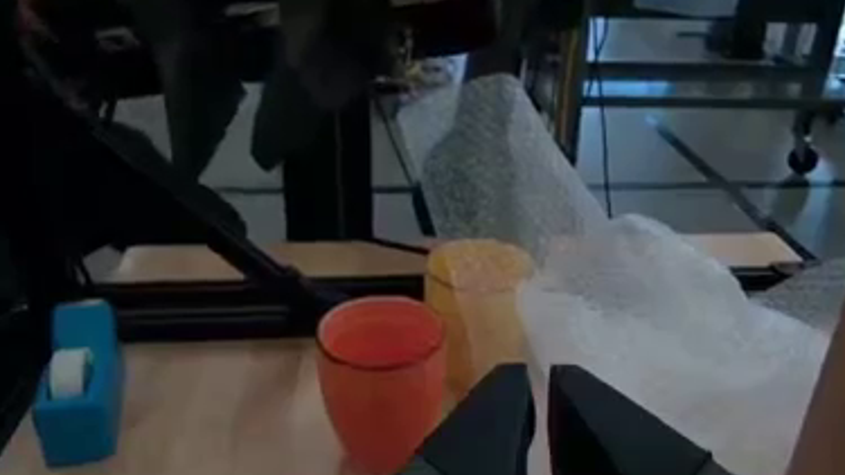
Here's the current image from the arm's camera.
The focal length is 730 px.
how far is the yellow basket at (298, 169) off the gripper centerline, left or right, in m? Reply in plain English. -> I can't tell, because I don't see any yellow basket.
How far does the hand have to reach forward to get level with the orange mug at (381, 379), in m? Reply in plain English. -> Counting only the direction the gripper points, the orange mug at (381, 379) is ahead of the jaw tips by 0.314 m.
